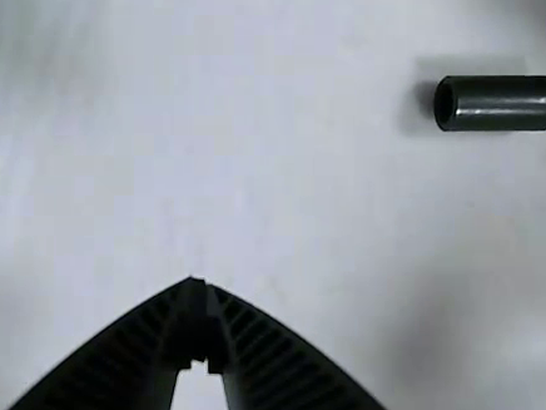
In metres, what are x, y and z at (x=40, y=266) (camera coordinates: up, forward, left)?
(-0.021, 0.189, 0.080)

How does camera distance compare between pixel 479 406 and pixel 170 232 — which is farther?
pixel 479 406

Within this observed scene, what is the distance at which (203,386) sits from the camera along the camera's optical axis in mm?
204

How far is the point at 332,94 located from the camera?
19.2 cm

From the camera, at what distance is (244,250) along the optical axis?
0.197 meters

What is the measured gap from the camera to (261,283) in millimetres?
200

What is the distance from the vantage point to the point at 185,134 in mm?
188

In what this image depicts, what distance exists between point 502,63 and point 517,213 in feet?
0.172

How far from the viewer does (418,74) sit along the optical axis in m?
0.194

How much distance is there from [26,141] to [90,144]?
21mm

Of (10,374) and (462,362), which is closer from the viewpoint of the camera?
(10,374)

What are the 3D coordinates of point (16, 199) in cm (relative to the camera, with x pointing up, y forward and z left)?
(0.2, 18.4, 8.6)

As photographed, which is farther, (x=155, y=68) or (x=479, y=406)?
(x=479, y=406)

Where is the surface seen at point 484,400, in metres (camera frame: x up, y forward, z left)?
(-0.074, 0.218, -0.079)

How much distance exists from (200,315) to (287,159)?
86 mm

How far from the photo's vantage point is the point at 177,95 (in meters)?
0.185

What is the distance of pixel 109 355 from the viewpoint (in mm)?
102

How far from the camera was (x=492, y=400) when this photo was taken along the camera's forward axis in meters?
0.219

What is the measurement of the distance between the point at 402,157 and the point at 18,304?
142 millimetres

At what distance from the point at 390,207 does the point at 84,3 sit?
122mm

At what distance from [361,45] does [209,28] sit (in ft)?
0.164
